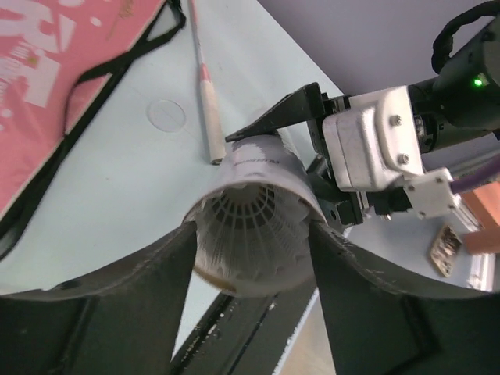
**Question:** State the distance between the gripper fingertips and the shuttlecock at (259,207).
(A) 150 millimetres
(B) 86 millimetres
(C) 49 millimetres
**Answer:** C

